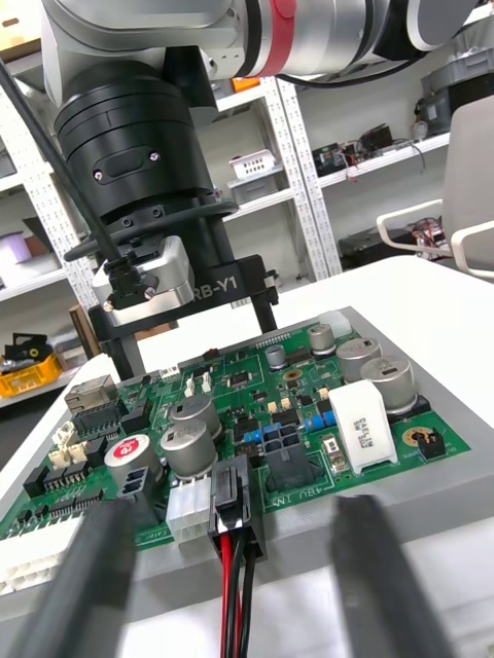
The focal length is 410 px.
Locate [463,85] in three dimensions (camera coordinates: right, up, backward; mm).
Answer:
(1308, 1441, -2372)

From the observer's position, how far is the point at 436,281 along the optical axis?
0.667 m

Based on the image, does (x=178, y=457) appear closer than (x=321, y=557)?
No

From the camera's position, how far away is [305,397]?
0.186 m

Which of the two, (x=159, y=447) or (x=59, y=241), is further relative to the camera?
(x=59, y=241)

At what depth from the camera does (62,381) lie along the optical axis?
8.677 feet

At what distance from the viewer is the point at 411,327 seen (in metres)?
0.536

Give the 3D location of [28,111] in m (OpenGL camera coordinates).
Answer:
(-0.088, 0.089, -0.164)

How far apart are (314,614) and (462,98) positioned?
9.833ft

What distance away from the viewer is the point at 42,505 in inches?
6.71

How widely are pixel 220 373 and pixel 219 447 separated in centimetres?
7.5

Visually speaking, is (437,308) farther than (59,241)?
No

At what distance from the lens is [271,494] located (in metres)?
0.137

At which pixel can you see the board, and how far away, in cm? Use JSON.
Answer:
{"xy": [309, 411], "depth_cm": 17.7}

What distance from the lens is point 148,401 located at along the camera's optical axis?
0.752 ft

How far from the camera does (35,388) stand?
2627 mm

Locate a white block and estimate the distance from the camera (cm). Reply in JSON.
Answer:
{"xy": [360, 422], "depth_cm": 12.8}

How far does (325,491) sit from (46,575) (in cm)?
9.6

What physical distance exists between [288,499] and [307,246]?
248.5cm
